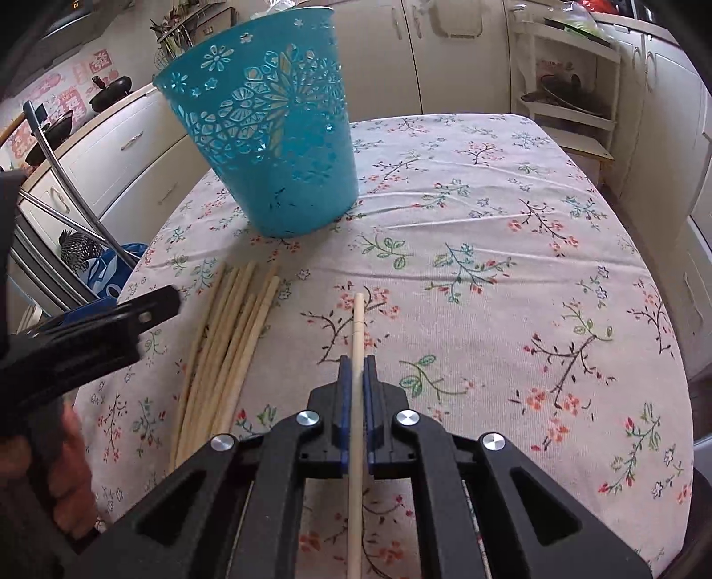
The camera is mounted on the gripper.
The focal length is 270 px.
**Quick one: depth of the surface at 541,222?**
Depth: 160 mm.

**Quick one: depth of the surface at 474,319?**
Depth: 133 mm.

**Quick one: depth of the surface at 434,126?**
Depth: 282 mm.

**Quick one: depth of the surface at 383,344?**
Depth: 138 mm.

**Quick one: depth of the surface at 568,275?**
Depth: 131 mm.

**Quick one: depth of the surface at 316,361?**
Depth: 141 mm.

